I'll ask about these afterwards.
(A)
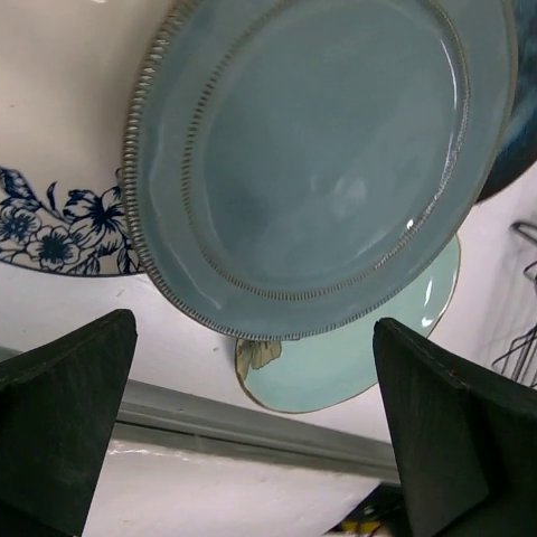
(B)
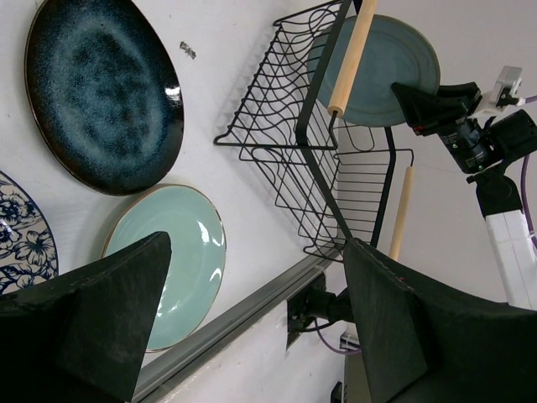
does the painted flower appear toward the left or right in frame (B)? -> left
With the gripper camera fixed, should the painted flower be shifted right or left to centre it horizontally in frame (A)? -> right
